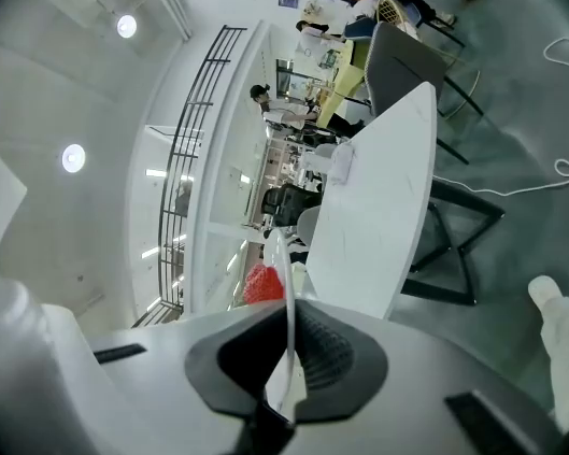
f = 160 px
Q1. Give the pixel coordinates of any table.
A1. 373,215

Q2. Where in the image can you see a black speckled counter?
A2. no black speckled counter visible

